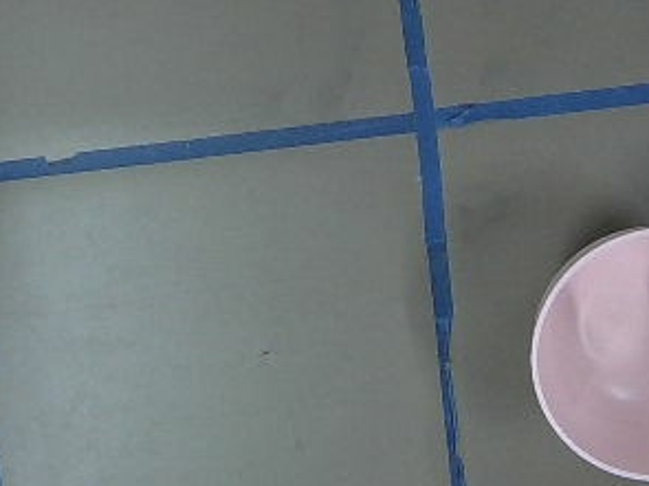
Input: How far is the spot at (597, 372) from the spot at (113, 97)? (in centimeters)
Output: Straight line: 28.0 cm.
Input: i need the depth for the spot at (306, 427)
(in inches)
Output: 21.2 in or so.
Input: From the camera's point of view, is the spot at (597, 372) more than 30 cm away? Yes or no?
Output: yes
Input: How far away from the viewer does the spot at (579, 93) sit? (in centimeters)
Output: The spot at (579, 93) sits about 49.7 cm away.
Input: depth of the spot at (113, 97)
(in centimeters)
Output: The camera is 50.3 cm from the spot at (113, 97).
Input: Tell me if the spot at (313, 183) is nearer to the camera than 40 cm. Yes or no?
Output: no
